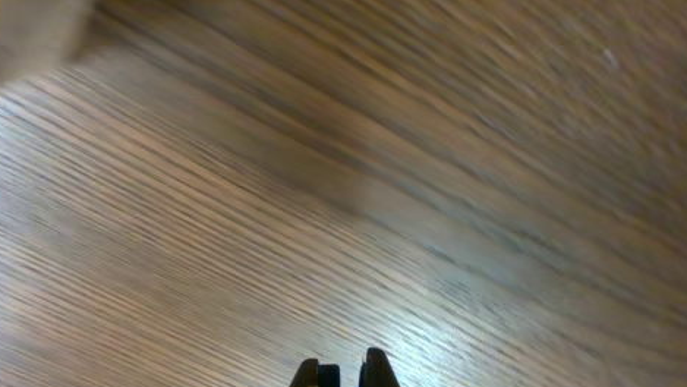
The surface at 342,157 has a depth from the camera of 0.11 m.
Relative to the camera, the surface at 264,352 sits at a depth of 0.13 m.
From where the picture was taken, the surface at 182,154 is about 0.11 m away.
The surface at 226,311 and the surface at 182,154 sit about 0.04 m from each other.
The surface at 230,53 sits 0.10 m from the camera.
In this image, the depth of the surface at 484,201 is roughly 0.11 m.
